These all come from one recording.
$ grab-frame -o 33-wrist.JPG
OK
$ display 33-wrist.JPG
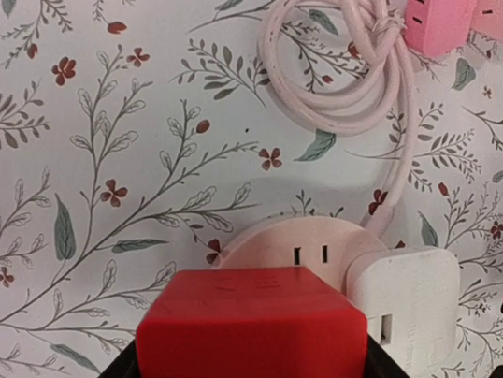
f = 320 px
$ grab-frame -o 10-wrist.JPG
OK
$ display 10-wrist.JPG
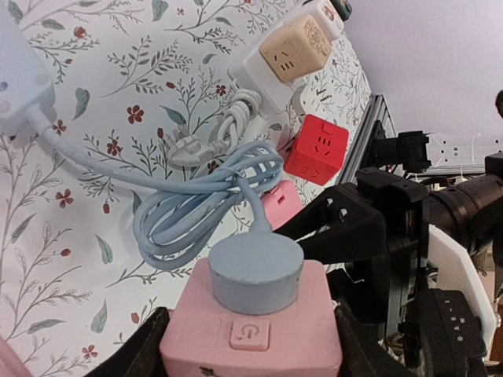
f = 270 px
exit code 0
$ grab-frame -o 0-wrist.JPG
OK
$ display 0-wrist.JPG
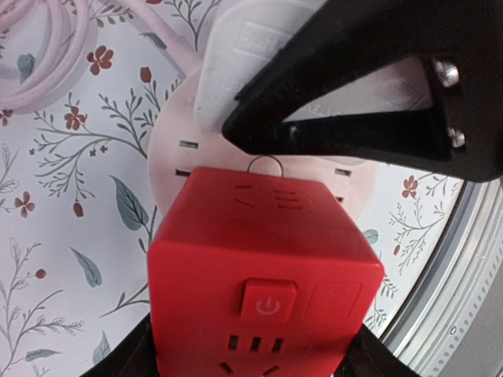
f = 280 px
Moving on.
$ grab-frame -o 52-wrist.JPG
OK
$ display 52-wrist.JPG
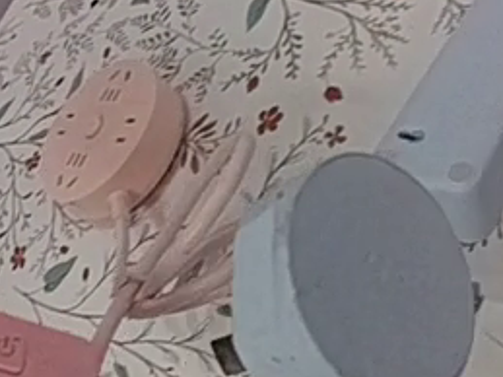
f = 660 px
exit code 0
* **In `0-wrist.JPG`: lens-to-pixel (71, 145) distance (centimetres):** 13
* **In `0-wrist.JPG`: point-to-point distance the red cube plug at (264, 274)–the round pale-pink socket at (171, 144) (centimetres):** 7
